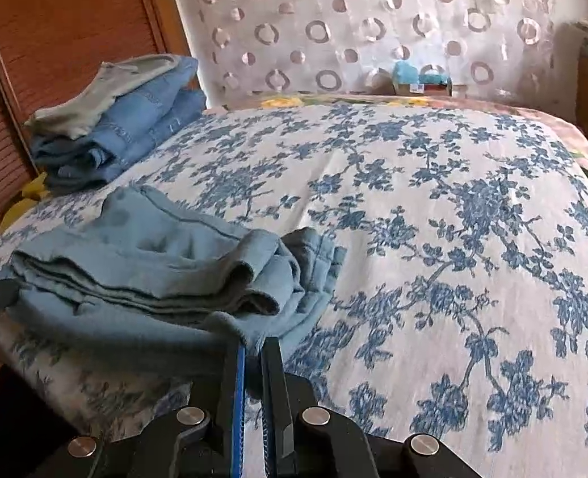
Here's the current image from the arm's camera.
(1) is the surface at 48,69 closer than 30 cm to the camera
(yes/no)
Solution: no
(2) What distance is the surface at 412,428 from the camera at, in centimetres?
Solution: around 13.2 cm
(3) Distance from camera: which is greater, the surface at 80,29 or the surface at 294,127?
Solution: the surface at 80,29
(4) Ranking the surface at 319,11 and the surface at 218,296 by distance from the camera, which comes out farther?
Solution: the surface at 319,11
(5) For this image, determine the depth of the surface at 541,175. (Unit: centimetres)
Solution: around 27.3 cm
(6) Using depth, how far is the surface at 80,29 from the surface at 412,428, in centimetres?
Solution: around 123.9 cm
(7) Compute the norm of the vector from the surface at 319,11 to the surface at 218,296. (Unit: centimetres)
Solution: around 206.1 cm
